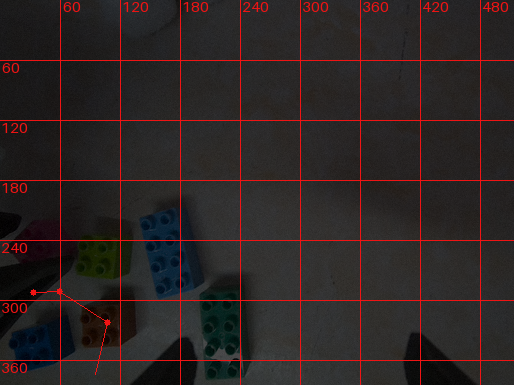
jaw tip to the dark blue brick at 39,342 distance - 0.249 metres
